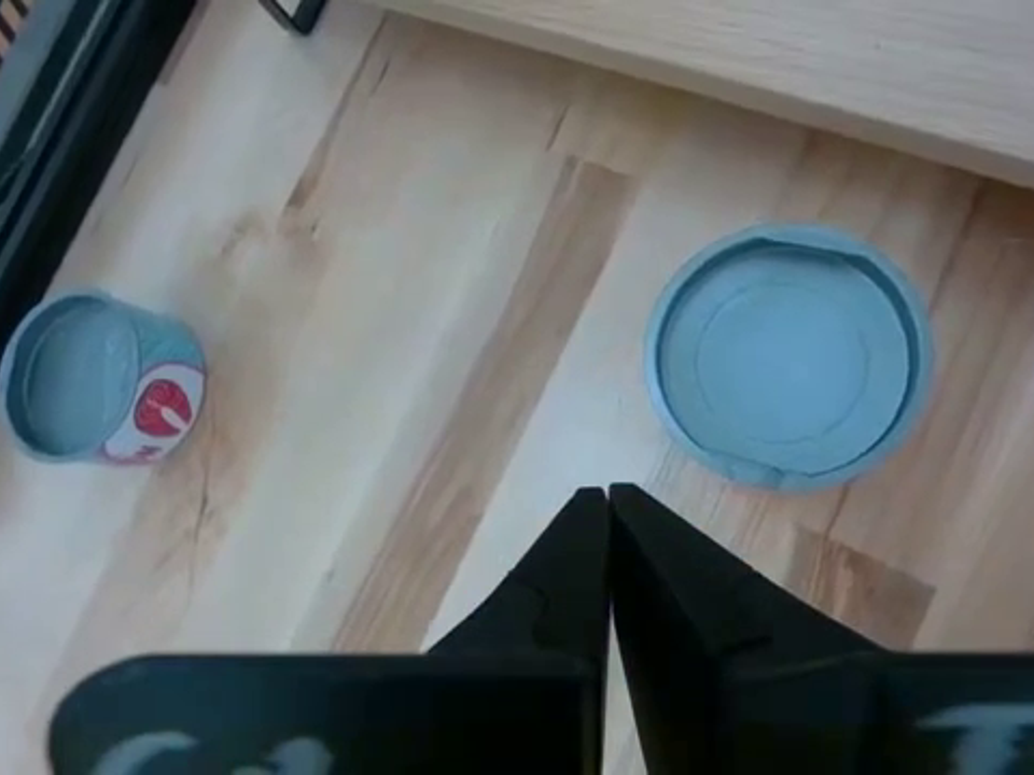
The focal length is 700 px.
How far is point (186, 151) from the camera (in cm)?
29.6
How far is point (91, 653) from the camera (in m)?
0.267
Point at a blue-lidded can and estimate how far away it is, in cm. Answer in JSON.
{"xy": [104, 362], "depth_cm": 25.3}
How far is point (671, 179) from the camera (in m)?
0.238
